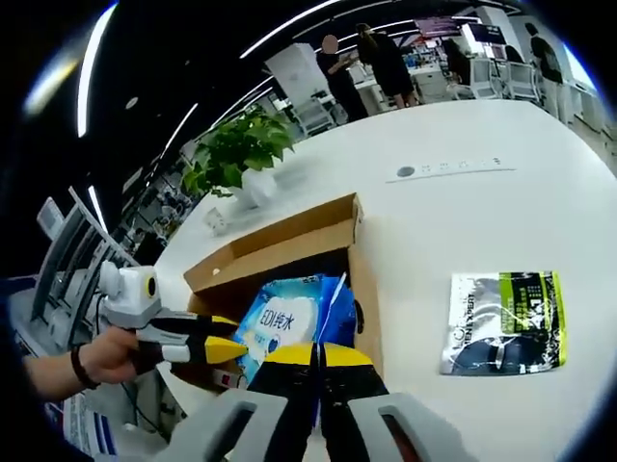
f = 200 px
Question: does point (385, 99) exceed 140 cm in distance from the camera
Answer: Yep

Question: How distant is point (243, 379) from point (385, 99)?
Answer: 332.9 cm

Question: Tell me how far into the scene point (407, 250) sits, measured from the camera.
Answer: 26.8 cm

Question: Quick one: point (352, 316) nearer the lens than point (175, 366)?
Answer: Yep

